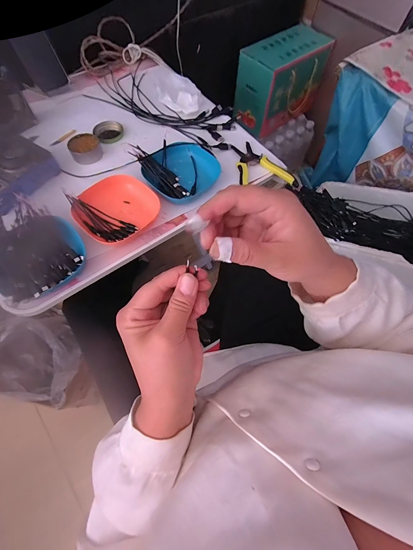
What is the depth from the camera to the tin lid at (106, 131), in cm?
57.9
